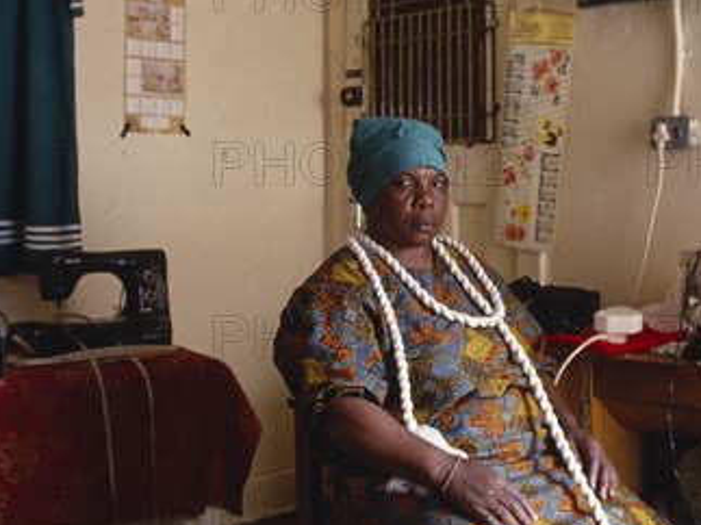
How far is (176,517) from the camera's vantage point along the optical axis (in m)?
2.81

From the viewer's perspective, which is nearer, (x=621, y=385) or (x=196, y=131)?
(x=621, y=385)

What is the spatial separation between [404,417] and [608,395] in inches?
30.4

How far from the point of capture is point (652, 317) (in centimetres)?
268

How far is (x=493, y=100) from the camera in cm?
333

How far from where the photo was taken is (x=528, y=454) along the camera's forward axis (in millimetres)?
2004

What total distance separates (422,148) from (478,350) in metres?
0.41

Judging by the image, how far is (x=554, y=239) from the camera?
124 inches

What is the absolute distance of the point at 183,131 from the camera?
3549mm

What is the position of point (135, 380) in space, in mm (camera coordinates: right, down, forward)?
(-534, 294, 2711)

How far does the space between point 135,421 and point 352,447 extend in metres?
0.98

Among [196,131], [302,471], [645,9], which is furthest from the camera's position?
[196,131]

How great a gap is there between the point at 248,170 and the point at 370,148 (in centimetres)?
171

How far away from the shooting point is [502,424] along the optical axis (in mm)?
2000

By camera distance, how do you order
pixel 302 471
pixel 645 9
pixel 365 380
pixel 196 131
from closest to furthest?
pixel 365 380
pixel 302 471
pixel 645 9
pixel 196 131

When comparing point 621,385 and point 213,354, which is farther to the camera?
point 213,354

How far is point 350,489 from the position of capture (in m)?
2.01

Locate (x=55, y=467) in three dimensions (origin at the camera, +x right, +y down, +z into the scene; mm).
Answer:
(-692, 481, 2578)

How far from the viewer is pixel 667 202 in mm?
2871

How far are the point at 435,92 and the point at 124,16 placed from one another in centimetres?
103

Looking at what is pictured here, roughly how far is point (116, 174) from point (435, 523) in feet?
6.42

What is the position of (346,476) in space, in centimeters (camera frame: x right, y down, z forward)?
(-1, 40, 202)

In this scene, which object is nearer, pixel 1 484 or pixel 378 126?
pixel 378 126
